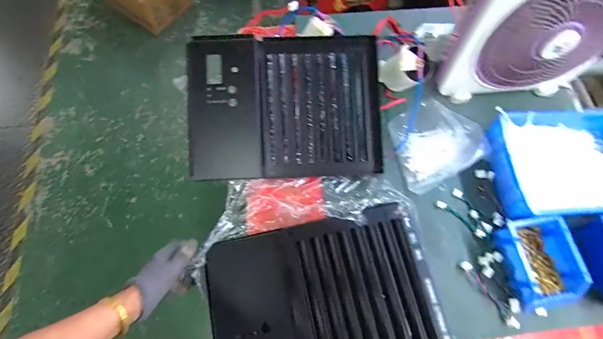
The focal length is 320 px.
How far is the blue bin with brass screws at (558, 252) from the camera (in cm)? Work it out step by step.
Endpoints: (519, 219), (560, 306)
Physical size ≈ 16.9 cm
Size in pixels = √((560 − 519)² + (306 − 219)²) = 96 px
Depth = focal length × physical size / size in pixels = 320 × 16.9 / 96 = 56.3 cm
